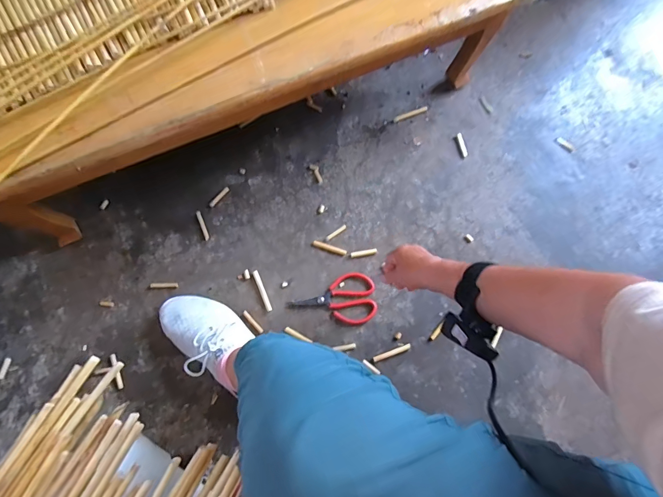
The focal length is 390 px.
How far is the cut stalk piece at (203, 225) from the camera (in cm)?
74.7
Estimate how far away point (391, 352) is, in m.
0.688
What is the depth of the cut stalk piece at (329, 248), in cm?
74.1
